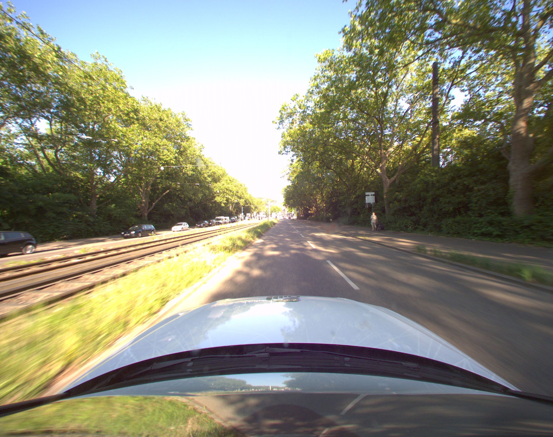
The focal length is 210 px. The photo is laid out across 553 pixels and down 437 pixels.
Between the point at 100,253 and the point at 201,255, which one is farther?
the point at 100,253

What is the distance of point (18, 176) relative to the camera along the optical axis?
1817cm

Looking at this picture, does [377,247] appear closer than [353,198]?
Yes

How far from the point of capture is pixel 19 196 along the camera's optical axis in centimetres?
1663

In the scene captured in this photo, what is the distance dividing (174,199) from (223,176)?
1933 cm

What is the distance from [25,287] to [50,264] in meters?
4.46

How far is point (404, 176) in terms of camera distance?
1930 cm

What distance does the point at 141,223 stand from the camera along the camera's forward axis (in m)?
32.7

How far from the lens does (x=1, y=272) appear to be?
6417mm

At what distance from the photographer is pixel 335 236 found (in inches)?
616

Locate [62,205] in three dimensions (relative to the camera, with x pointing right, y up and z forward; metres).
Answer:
(-21.88, 1.18, 20.75)

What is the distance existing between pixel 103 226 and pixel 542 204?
3600cm

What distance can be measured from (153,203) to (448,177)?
1662 inches

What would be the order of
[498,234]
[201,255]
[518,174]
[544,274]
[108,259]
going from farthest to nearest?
1. [498,234]
2. [518,174]
3. [108,259]
4. [201,255]
5. [544,274]

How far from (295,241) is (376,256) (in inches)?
238

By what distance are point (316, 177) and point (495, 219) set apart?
34607 millimetres

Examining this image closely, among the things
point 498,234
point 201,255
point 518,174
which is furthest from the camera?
point 498,234

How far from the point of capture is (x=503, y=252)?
7.06 meters

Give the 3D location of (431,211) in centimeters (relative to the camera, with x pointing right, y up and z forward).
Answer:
(1012, 36, 1389)

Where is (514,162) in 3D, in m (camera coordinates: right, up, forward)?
(10.05, 2.31, 8.88)

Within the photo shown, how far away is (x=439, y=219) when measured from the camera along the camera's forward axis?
533 inches

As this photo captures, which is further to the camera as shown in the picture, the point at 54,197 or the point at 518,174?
the point at 54,197

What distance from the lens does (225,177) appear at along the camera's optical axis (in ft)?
198
